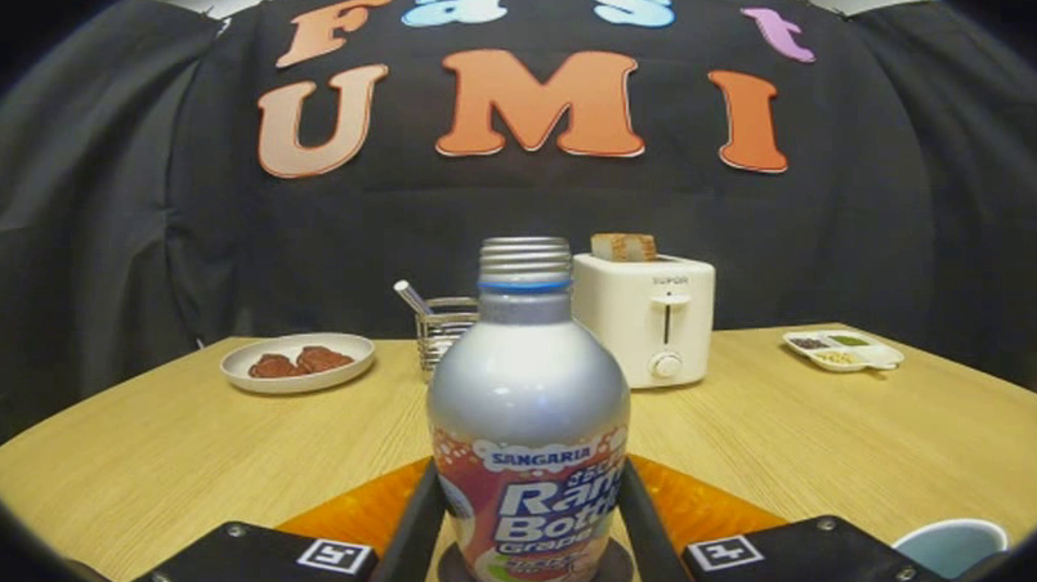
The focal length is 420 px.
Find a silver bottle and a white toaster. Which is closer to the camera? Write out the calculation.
Silver bottle: at (527, 392), depth ≈ 10.4 cm
White toaster: at (642, 301), depth ≈ 37.6 cm
Compare the depths: 10.4 < 37.6
Closer: silver bottle
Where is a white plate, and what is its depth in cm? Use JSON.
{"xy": [298, 385], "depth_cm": 38.3}
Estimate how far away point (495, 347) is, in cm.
11.2
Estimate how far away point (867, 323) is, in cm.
71.1
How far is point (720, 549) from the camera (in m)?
0.069
